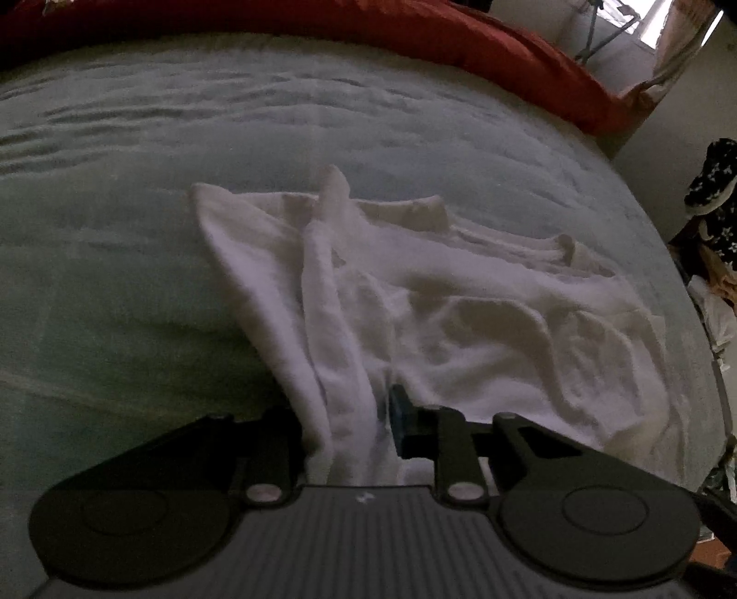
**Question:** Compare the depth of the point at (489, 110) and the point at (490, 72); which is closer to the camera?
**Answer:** It's the point at (489, 110).

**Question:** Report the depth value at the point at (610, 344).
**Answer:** Approximately 222 mm.

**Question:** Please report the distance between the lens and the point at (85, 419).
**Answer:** Depth: 121 mm.

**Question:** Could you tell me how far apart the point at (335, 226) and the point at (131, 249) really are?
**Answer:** ~126 mm

